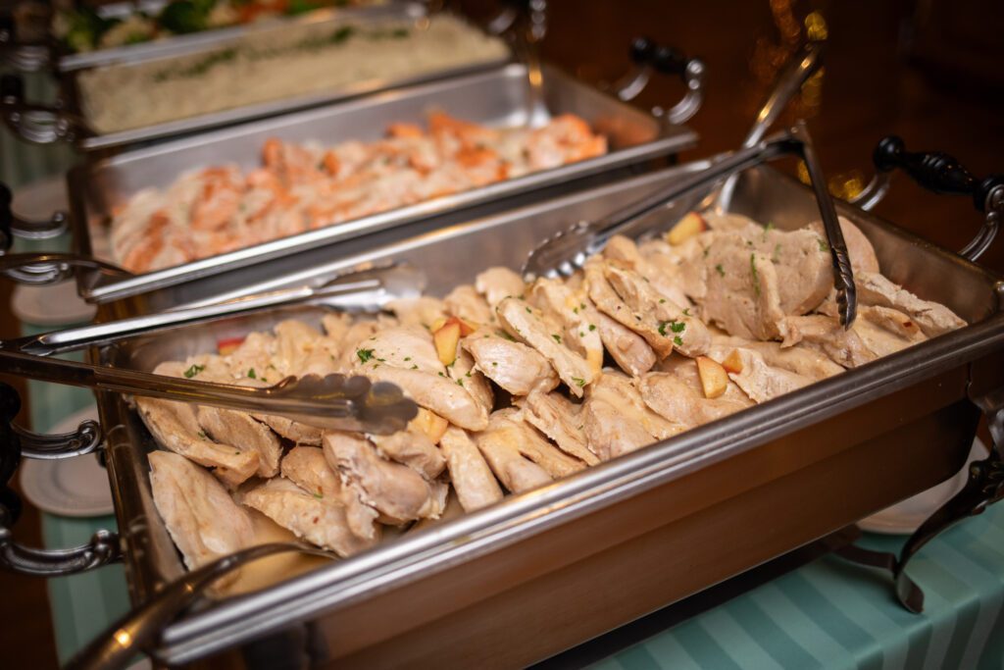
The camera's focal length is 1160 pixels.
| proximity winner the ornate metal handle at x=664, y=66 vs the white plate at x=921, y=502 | white plate |
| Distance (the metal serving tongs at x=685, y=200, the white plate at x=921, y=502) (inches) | 10.6 |
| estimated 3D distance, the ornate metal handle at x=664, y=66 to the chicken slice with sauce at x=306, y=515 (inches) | 20.5 |
